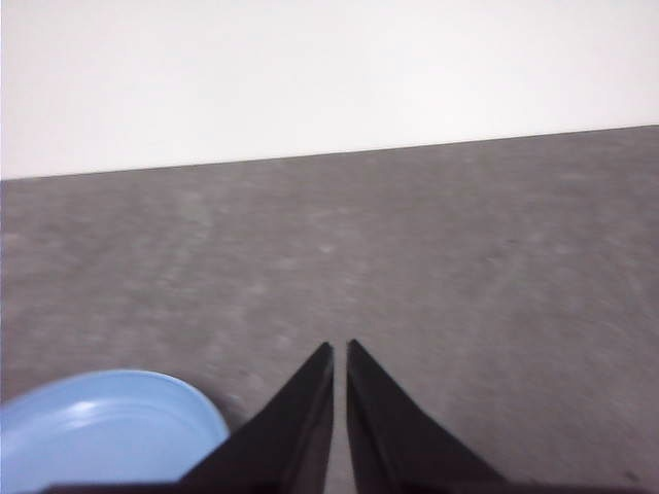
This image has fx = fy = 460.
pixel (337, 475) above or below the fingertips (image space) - below
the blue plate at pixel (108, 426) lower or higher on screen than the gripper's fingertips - lower
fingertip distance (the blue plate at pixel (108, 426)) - 0.28m
